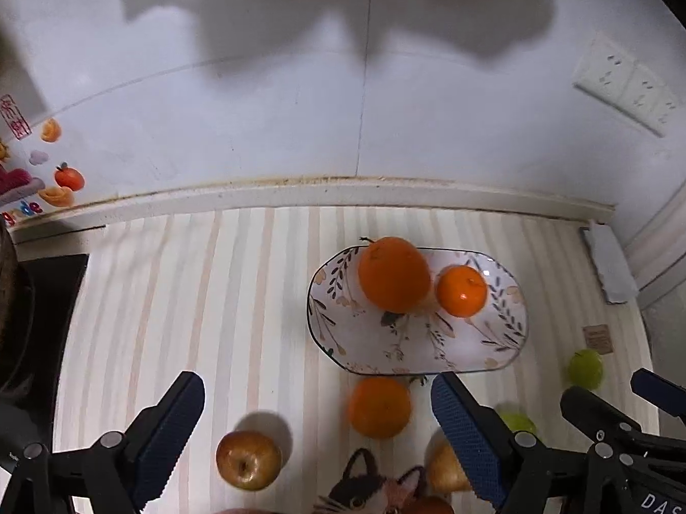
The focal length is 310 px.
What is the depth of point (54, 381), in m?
0.321
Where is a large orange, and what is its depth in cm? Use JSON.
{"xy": [394, 273], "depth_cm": 30.6}
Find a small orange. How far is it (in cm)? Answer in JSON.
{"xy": [380, 408], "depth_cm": 27.0}
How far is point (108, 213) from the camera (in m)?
0.419
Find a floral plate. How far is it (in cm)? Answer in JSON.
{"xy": [366, 340], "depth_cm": 34.4}
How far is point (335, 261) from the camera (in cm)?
36.9
